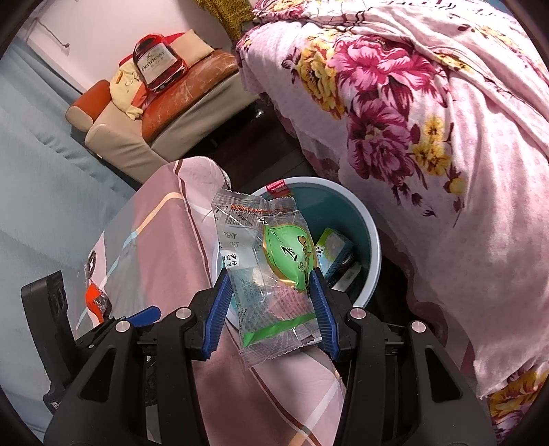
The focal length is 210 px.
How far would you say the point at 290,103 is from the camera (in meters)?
0.376

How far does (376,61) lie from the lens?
6.39 inches

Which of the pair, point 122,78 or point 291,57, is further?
point 122,78

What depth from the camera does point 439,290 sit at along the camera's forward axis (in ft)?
0.563

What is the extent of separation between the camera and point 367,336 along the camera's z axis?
62 millimetres

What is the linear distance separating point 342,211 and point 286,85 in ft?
0.830

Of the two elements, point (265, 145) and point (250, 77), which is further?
point (265, 145)

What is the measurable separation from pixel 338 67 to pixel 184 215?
31.3 centimetres

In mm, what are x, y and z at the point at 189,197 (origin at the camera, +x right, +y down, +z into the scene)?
(-158, -47, 384)

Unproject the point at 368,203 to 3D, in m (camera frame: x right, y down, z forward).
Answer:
(0.151, -0.028, 0.304)

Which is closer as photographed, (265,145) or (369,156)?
(369,156)

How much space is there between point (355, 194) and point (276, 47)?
12.67 inches

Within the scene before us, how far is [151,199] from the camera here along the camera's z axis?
1.209 feet

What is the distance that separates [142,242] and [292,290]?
319 millimetres

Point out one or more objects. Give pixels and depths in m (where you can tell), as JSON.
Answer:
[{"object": "bottle-shaped pillow", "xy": [159, 63], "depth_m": 0.864}, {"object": "clear snack wrapper", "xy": [264, 271]}]

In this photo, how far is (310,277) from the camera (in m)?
0.117

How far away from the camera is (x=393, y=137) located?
0.175m

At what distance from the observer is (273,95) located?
453mm
